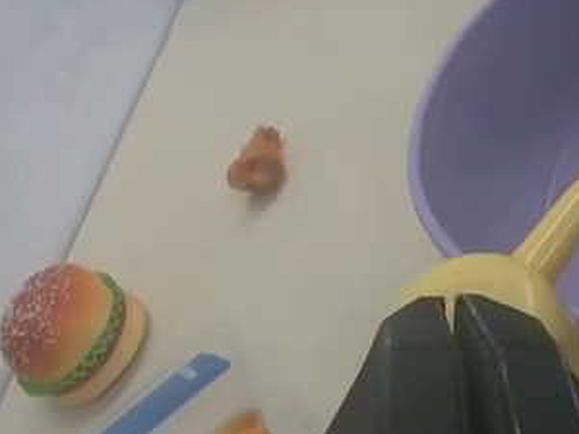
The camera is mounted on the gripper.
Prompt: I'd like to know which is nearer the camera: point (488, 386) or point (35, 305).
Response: point (488, 386)

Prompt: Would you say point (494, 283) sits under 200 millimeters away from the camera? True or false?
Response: True.

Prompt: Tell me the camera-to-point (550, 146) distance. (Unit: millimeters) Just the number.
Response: 209

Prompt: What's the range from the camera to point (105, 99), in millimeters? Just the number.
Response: 816

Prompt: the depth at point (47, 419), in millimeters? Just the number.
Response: 558

